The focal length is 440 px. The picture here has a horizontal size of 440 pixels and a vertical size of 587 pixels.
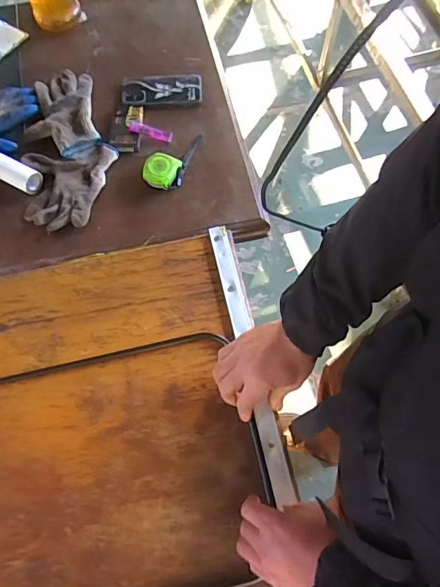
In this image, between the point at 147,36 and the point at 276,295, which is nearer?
the point at 147,36

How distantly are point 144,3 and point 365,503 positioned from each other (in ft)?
3.31

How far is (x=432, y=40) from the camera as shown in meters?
1.93

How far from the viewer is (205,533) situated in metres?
0.59

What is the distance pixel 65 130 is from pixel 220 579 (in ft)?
2.49

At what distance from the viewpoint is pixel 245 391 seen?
586 millimetres

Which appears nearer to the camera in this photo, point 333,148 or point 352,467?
point 352,467

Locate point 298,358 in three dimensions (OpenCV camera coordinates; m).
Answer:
(0.101, 0.083, 0.568)

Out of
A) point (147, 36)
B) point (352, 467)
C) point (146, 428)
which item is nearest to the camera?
point (352, 467)

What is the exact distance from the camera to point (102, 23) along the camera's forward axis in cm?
94.4

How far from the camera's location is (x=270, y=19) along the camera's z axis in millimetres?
1977

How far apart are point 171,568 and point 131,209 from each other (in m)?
0.54

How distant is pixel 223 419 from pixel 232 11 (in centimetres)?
198.9

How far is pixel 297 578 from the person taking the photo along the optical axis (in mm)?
474

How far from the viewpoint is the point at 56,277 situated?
730 mm

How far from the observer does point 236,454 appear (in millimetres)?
623

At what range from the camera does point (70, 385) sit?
2.182 feet

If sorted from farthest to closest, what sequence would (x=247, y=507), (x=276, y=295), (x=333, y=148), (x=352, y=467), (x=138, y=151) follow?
1. (x=333, y=148)
2. (x=276, y=295)
3. (x=138, y=151)
4. (x=247, y=507)
5. (x=352, y=467)

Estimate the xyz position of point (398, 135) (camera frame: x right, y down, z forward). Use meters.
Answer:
(0.718, -0.633, 1.783)

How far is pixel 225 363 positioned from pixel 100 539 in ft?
0.93

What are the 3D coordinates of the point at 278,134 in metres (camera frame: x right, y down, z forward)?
(0.233, -0.627, 1.753)

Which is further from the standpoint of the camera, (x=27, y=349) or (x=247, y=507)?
(x=27, y=349)

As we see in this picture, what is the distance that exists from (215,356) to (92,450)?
22.1 centimetres
